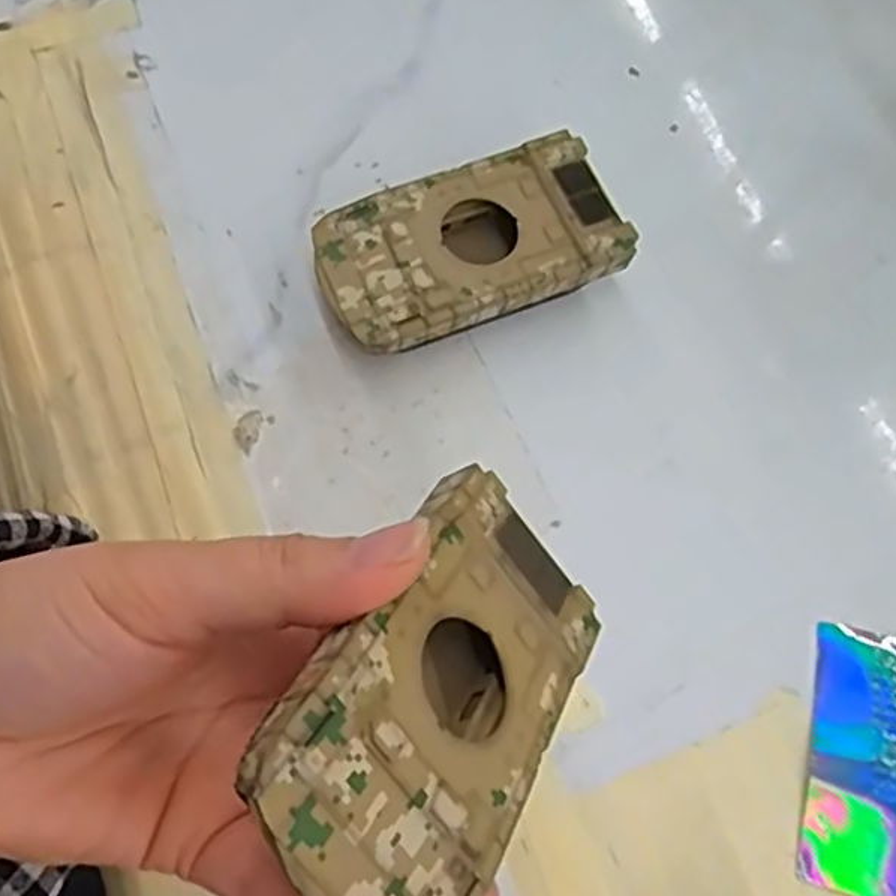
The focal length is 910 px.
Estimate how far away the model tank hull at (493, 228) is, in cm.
30.0
